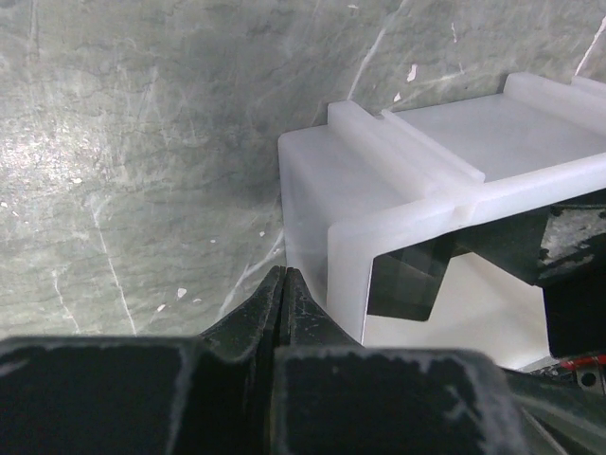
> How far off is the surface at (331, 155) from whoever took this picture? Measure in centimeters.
13.1 cm, roughly.
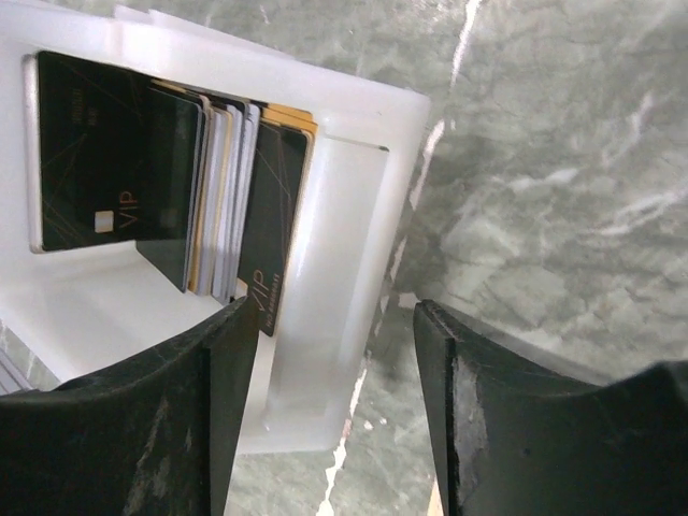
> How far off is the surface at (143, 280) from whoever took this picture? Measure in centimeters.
20.6 cm, roughly.
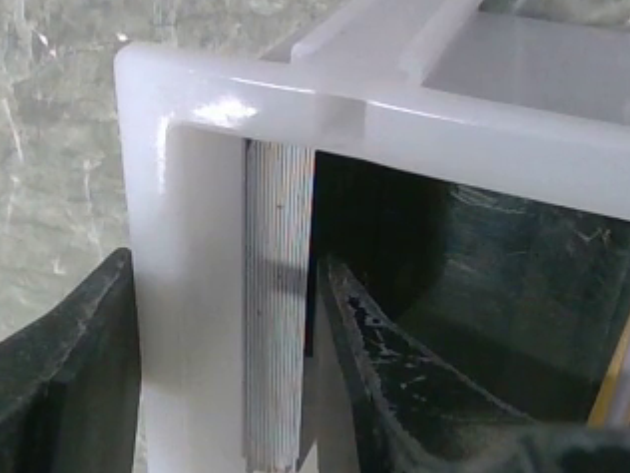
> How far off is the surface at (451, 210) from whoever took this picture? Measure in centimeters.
17.6 cm, roughly.
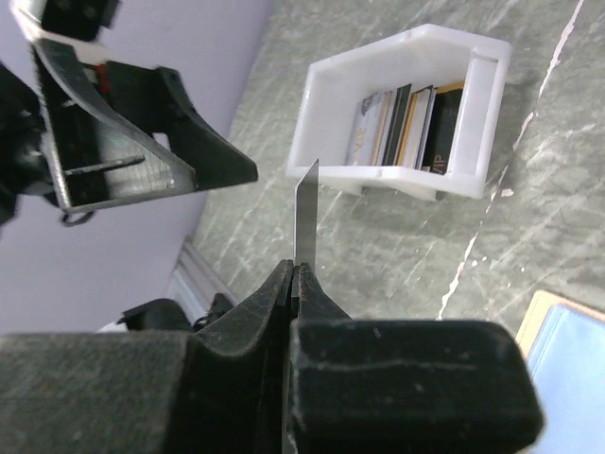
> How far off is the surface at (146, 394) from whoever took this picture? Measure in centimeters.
3.0 cm, roughly.
